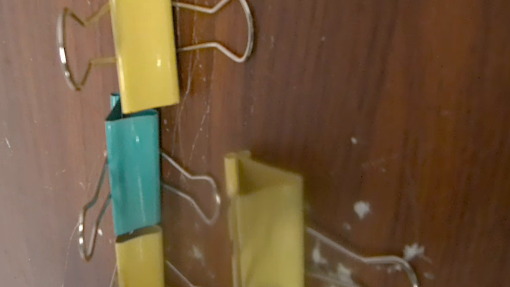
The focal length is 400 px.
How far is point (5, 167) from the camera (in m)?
0.345
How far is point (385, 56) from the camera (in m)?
0.095
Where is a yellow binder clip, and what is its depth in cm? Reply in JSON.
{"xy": [138, 8], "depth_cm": 13.3}
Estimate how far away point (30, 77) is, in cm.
25.3
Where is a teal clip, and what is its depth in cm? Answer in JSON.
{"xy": [131, 129], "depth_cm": 15.8}
